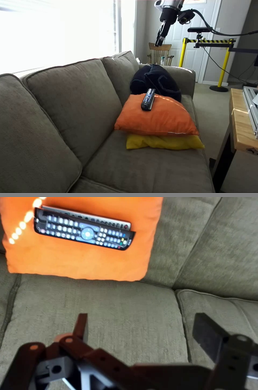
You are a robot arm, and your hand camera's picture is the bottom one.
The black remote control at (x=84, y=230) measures 45 millimetres across.
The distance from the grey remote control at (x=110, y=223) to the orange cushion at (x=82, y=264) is 120 millimetres.
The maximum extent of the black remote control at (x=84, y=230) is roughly 203 millimetres.
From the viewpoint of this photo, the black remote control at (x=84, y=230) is 389 millimetres away.
